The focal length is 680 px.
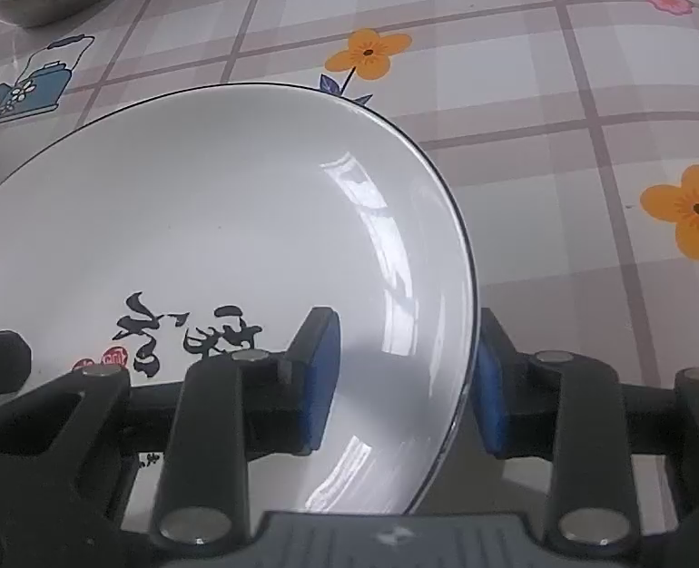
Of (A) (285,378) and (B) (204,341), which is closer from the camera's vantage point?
(A) (285,378)

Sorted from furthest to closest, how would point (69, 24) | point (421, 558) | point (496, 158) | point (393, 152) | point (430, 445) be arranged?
point (69, 24)
point (496, 158)
point (393, 152)
point (430, 445)
point (421, 558)

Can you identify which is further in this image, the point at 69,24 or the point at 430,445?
the point at 69,24

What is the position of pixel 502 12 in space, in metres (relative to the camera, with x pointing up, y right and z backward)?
(0.111, 0.063, -0.259)

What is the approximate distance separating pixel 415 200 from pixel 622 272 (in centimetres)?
6.3

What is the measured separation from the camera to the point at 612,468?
0.07 metres

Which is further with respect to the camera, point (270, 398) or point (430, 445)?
point (430, 445)

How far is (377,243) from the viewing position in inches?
6.63

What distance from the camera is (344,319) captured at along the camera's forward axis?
6.54 inches

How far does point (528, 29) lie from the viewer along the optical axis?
24.8cm

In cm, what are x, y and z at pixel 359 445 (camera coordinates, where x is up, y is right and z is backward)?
(-3.6, 0.2, -14.7)

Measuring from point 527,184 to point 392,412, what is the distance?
9.3cm

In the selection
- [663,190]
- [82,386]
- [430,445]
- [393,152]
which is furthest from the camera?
[663,190]

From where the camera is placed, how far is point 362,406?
5.98 inches

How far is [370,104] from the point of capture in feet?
0.80

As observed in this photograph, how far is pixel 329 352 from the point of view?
0.12 metres

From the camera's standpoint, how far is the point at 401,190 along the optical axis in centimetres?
16.4

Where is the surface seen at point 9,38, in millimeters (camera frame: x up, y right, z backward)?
(152, -228, -386)

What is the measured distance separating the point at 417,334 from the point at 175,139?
10.3 cm

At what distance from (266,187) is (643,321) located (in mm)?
111

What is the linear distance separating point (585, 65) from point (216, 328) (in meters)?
0.16

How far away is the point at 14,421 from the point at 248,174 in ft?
0.42

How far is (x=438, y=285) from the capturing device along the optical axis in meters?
0.15
